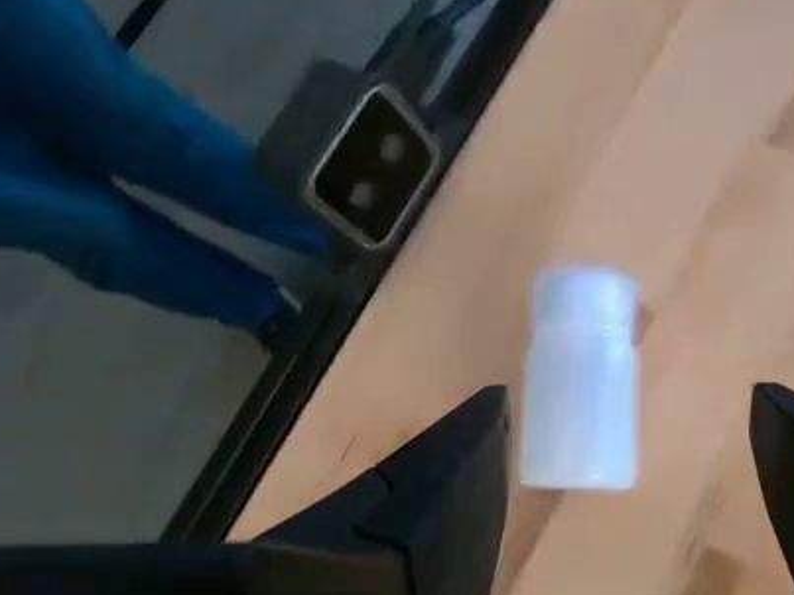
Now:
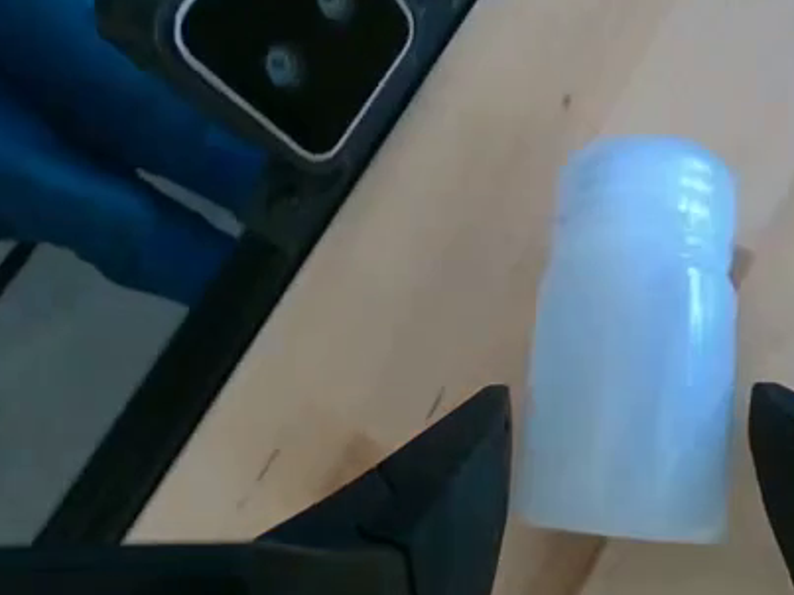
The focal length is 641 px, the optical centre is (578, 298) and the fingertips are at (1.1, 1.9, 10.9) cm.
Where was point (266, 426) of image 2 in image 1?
[343, 423]
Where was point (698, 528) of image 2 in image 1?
[620, 480]
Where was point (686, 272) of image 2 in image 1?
[607, 345]
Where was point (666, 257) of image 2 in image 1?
[597, 337]
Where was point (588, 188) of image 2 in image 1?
[552, 297]
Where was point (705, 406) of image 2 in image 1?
[621, 414]
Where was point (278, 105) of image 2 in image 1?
[358, 218]
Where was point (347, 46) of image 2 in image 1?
[397, 175]
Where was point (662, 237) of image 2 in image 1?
[594, 326]
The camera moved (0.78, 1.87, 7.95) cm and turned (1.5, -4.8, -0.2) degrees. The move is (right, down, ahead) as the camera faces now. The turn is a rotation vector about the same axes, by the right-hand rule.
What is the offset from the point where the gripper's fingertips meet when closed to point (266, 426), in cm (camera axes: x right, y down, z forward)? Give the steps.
Same point in image 1: (343, 423)
Lens distortion: small
With the camera's turn undone = (343, 423) rotated by (-1.5, 4.8, 0.2) degrees = (401, 436)
Parallax in x = 401 - 266 = 135 px
Pixels from centre = 401 - 578 = -177 px
Depth = (focal length * move right - pixels from centre * move ahead) / parallax = (641 * 0.78 - (-177) * 7.95) / 135 = (499.98 - (-1407.15)) / 135 = 1907.13 / 135 = 14.1 cm
Right of the camera = (x - centre x) * depth / focal length = (266 - 578) * 14.1 / 641 = -6.9 cm
Down from the camera = (y - centre y) * depth / focal length = (426 - 298) * 14.1 / 641 = 2.8 cm
Offset = (right, down, depth) - fingertips = (-6.9, 2.8, 14.1) - (1.1, 1.9, 10.9) = (-8.0, 0.9, 3.2) cm
Between the fingers? no
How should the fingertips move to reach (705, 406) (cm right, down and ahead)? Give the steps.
Same point in image 1: (621, 414)
Lens distortion: small
With the camera's turn undone = (621, 414) rotated by (-1.5, 4.8, 0.2) degrees = (675, 433)
Parallax in x = 675 - 705 = -30 px
Pixels from centre = 675 - 578 = 97 px
Depth = (focal length * move right - pixels from centre * move ahead) / parallax = (641 * 0.78 - 97 * 7.95) / (-30) = (499.98 - 771.15) / (-30) = -271.17 / (-30) = 9.0 cm
Right of the camera = (x - centre x) * depth / focal length = (705 - 578) * 9.0 / 641 = 1.8 cm
Down from the camera = (y - centre y) * depth / focal length = (406 - 298) * 9.0 / 641 = 1.5 cm
Offset = (right, down, depth) - fingertips = (1.8, 1.5, 9.0) - (1.1, 1.9, 10.9) = (0.7, -0.4, -1.9) cm
Between the fingers? yes
